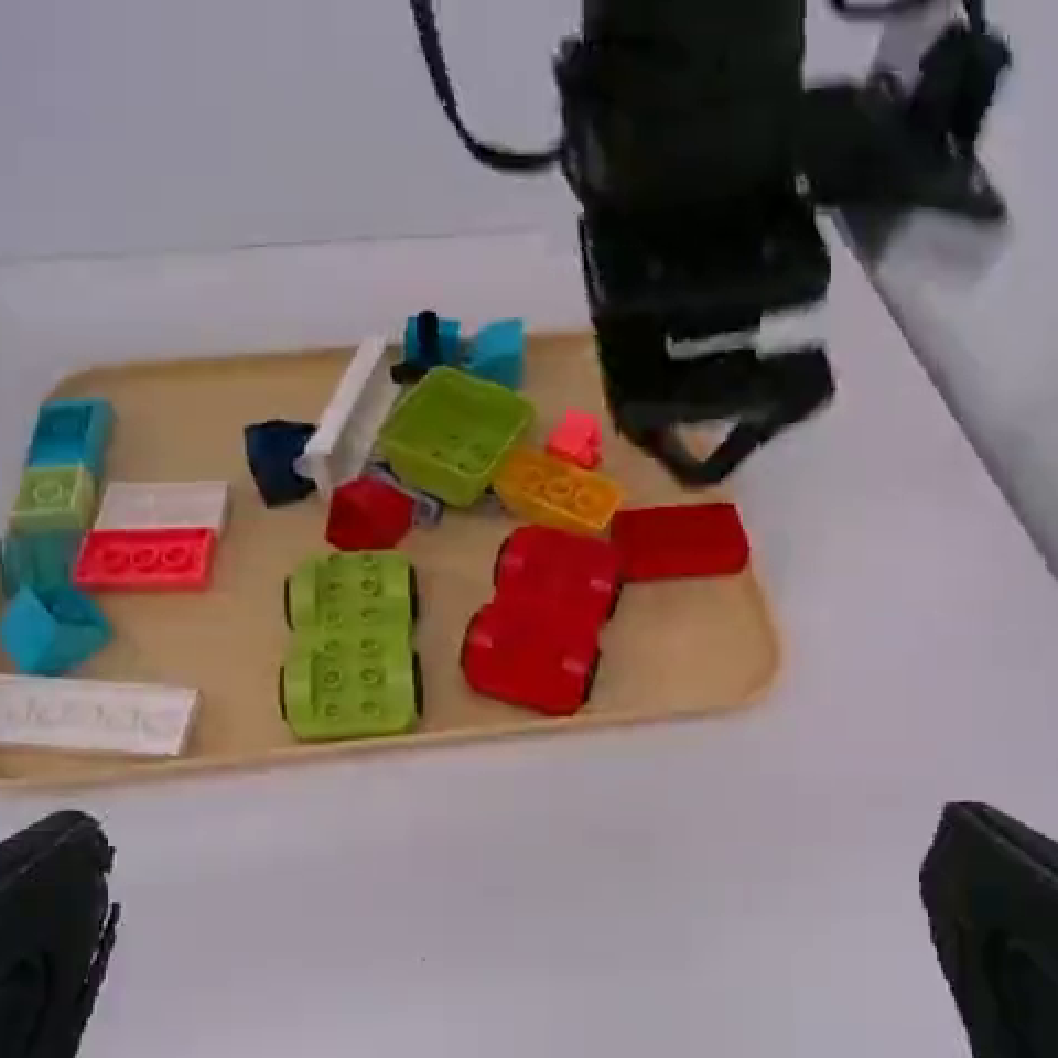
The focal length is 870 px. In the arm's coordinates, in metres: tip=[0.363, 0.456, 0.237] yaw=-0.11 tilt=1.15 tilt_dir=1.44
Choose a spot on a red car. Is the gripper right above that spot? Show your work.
Red car: at (525, 655)
Spot straight below the gripper: below the image
Gap right in the image ≈ 0.011 m
Gap up in the image ≈ 0.175 m
Image right, in the arm's axes = (cos(yaw), sin(yaw)) = (cos(-0.11), sin(-0.11)) = (0.994, -0.110)
Image up, in the arm's axes = (-sin(yaw), cos(yaw)) = (0.110, 0.994)
Move = gap right × image right + gap up × image up = 0.011 × (0.994, -0.110) + 0.175 × (0.110, 0.994) = (0.030, 0.173) m
Goal = tip + move = (0.363, 0.456) + (0.030, 0.173) = (0.393, 0.629) m
Distance to move = √(0.030² + 0.173²) = 0.176 m
Lined up (within 0.02 m)? 0.176 ≥ 0.02, so no
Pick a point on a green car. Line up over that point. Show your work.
Green car: at (349, 684)
Spot straight below the gripper: below the image
Gap right in the image ≈ -0.068 m
Gap up in the image ≈ 0.163 m
Image right, in the arm's axes = (cos(yaw), sin(yaw)) = (cos(-0.11), sin(-0.11)) = (0.994, -0.110)
Image up, in the arm's axes = (-sin(yaw), cos(yaw)) = (0.110, 0.994)
Move = gap right × image right + gap up × image up = -0.068 × (0.994, -0.110) + 0.163 × (0.110, 0.994) = (-0.050, 0.170) m
Goal = tip + move = (0.363, 0.456) + (-0.050, 0.170) = (0.313, 0.626) m
Distance to move = √((-0.050)² + 0.170²) = 0.177 m
Lined up already (within 0.02 m)? 0.177 ≥ 0.02, so no
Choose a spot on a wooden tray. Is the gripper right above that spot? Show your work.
Wooden tray: at (693, 644)
Spot straight below the gripper: below the image
Gap right in the image ≈ 0.094 m
Gap up in the image ≈ 0.198 m
Image right, in the arm's axes = (cos(yaw), sin(yaw)) = (cos(-0.11), sin(-0.11)) = (0.994, -0.110)
Image up, in the arm's axes = (-sin(yaw), cos(yaw)) = (0.110, 0.994)
Move = gap right × image right + gap up × image up = 0.094 × (0.994, -0.110) + 0.198 × (0.110, 0.994) = (0.115, 0.186) m
Goal = tip + move = (0.363, 0.456) + (0.115, 0.186) = (0.478, 0.642) m
Distance to move = √(0.115² + 0.186²) = 0.219 m
Lined up (within 0.02 m)? 0.219 ≥ 0.02, so no
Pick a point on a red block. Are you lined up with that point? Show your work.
Red block: at (693, 538)
Spot straight below the gripper: below the image
Gap right in the image ≈ 0.096 m
Gap up in the image ≈ 0.248 m
Image right, in the arm's axes = (cos(yaw), sin(yaw)) = (cos(-0.11), sin(-0.11)) = (0.994, -0.110)
Image up, in the arm's axes = (-sin(yaw), cos(yaw)) = (0.110, 0.994)
Move = gap right × image right + gap up × image up = 0.096 × (0.994, -0.110) + 0.248 × (0.110, 0.994) = (0.123, 0.236) m
Goal = tip + move = (0.363, 0.456) + (0.123, 0.236) = (0.486, 0.692) m
Distance to move = √(0.123² + 0.236²) = 0.266 m
Lined up (within 0.02 m)? 0.266 ≥ 0.02, so no
